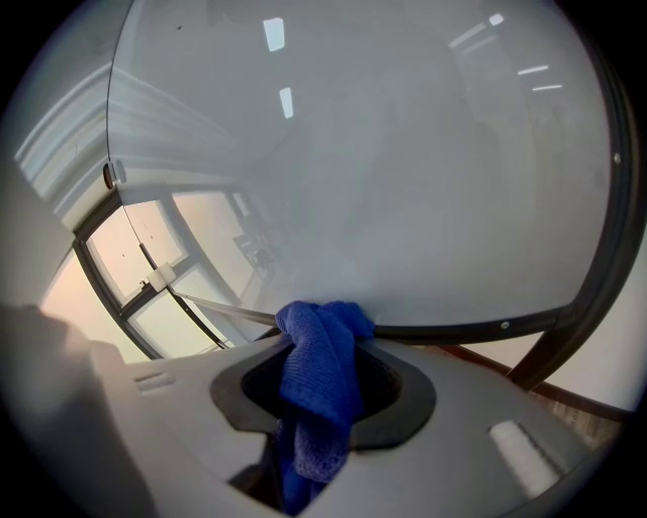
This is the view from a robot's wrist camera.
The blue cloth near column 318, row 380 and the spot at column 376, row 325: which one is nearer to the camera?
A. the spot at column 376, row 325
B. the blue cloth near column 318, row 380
B. the blue cloth near column 318, row 380
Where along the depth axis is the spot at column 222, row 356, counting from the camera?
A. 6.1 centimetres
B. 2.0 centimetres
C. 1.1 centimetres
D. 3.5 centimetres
A. 6.1 centimetres
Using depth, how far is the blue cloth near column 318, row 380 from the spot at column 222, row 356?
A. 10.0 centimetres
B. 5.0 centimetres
B. 5.0 centimetres
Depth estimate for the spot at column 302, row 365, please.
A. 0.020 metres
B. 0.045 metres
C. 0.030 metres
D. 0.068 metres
D. 0.068 metres
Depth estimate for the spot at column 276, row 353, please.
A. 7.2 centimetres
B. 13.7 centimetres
A. 7.2 centimetres
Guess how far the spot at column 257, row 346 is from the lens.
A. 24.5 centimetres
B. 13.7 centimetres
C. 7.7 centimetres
C. 7.7 centimetres
